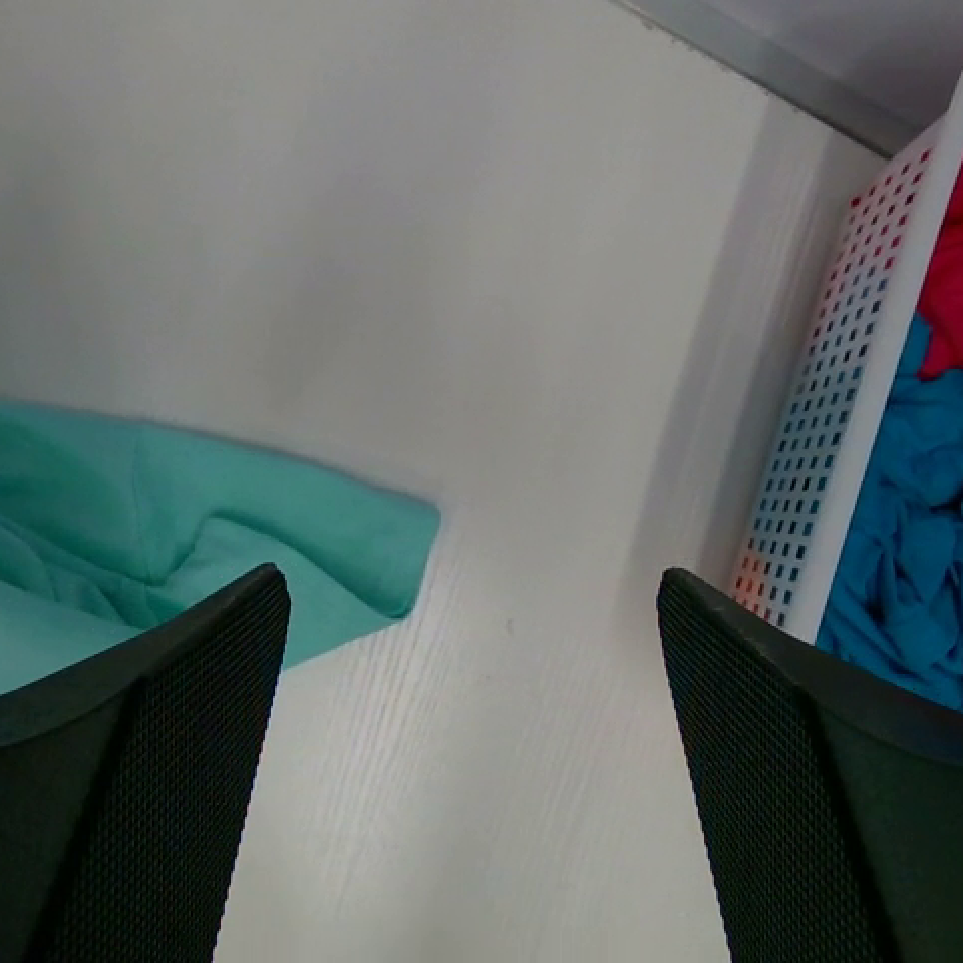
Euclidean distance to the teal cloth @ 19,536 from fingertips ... 0.24 m
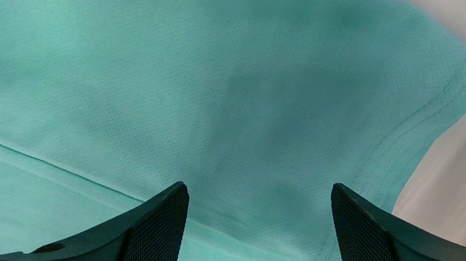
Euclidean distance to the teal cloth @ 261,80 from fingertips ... 0.05 m
